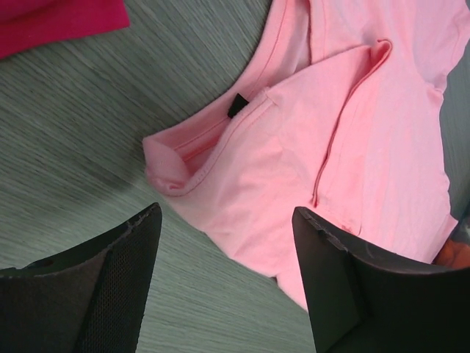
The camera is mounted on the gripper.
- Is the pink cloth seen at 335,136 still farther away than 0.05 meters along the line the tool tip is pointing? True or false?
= true
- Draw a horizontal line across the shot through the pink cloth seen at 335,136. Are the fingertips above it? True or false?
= false
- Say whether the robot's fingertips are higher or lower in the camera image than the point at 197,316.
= higher
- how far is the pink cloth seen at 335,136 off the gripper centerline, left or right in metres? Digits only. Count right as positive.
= 0.093
